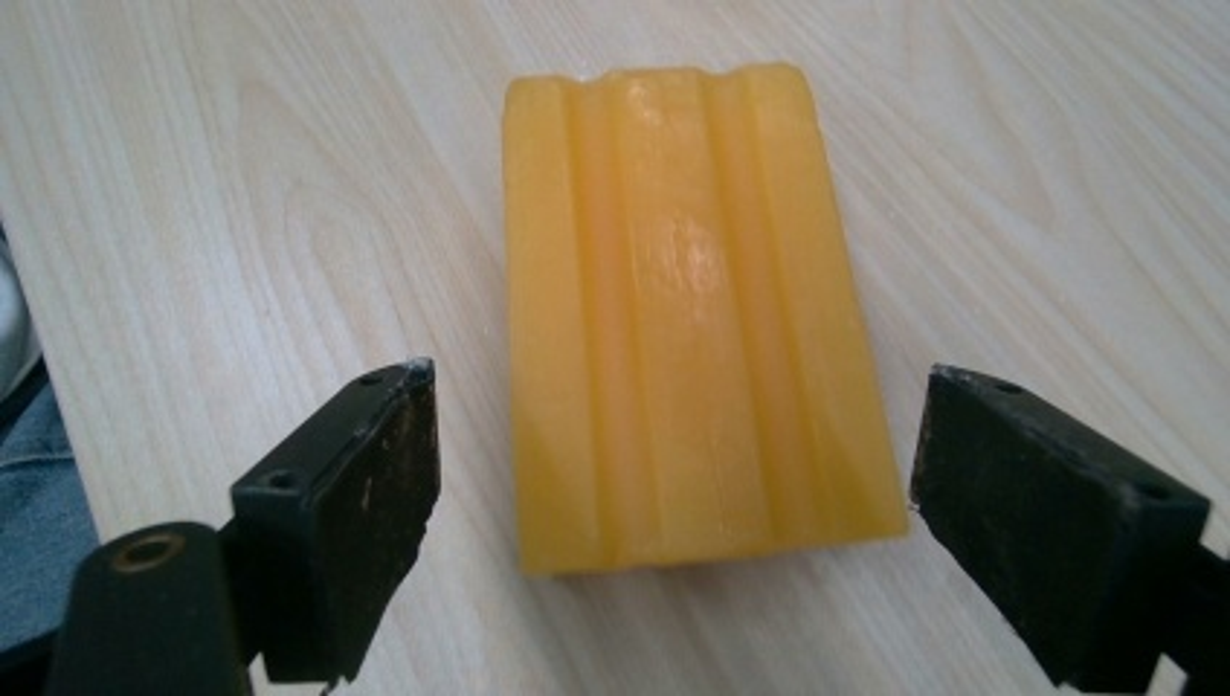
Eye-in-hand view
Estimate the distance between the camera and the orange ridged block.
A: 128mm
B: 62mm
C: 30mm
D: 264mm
A

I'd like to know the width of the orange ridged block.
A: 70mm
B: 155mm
A

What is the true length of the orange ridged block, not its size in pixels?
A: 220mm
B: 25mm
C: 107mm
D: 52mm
C

